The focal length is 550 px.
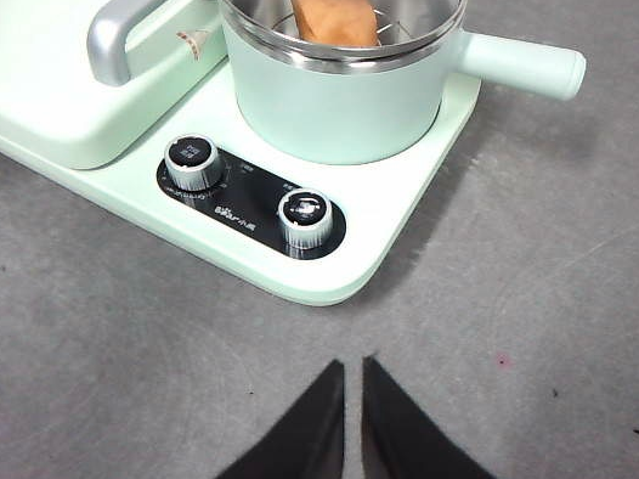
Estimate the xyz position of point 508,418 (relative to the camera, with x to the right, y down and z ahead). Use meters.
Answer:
(0.118, 0.112, 0.336)

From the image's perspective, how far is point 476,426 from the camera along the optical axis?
334 mm

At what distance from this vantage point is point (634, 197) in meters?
0.431

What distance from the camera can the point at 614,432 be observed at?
0.331 meters

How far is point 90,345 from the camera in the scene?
1.190 ft

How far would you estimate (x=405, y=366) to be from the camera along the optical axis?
0.355m

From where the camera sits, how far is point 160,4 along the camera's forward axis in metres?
0.368

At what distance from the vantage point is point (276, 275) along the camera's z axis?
330 mm

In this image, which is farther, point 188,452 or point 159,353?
point 159,353

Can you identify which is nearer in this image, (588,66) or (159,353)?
(159,353)

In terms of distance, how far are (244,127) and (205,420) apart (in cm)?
19.9

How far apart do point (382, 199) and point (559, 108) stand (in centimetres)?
23.4

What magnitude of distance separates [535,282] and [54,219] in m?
0.355

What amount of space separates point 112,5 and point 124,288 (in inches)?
7.18

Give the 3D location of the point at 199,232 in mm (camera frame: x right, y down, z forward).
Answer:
(-74, -4, 345)

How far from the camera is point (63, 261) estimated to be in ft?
1.303

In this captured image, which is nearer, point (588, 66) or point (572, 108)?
point (572, 108)
